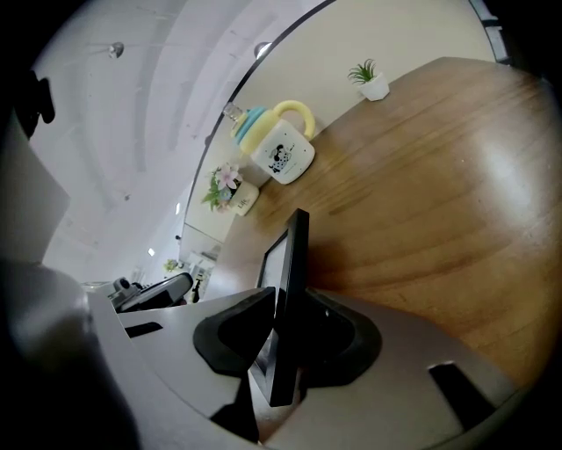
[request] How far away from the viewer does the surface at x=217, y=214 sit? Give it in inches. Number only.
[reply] 28.2
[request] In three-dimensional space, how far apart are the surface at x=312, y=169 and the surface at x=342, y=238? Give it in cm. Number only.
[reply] 17.9
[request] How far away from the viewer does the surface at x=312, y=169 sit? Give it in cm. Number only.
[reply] 25.5
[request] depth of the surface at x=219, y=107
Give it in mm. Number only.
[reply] 3387
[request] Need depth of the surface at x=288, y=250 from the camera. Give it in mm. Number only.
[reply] 114
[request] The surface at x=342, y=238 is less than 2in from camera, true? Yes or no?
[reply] no
